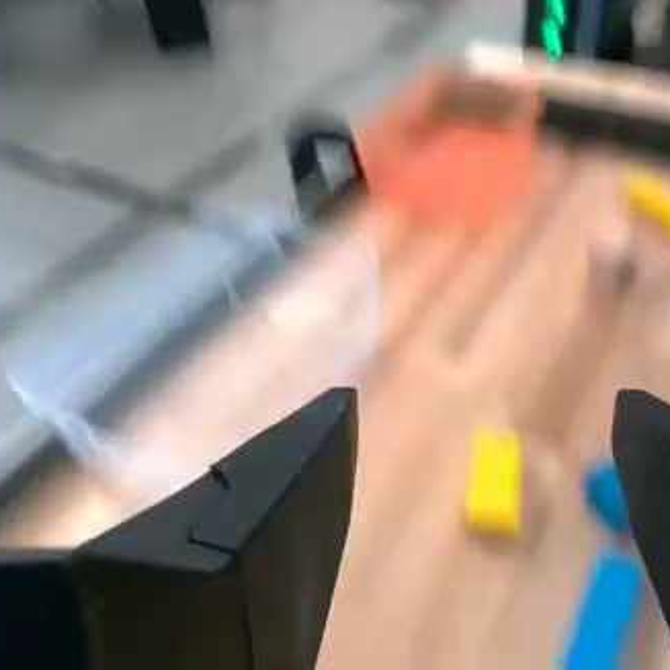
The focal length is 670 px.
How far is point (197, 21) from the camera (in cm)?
315.9
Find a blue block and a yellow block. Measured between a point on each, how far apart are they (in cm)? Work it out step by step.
Blue block: pixel (607, 611), depth ≈ 32.4 cm
Yellow block: pixel (494, 498), depth ≈ 37.2 cm
Offset across the image ≈ 6.6 cm
Depth offset = 37.2 - 32.4 = 4.8 cm
Distance = √(offset across the image² + depth offset²) = √(6.6² + 4.8²) = 8.2 cm
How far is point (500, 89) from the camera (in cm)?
69.4
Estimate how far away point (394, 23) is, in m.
3.474
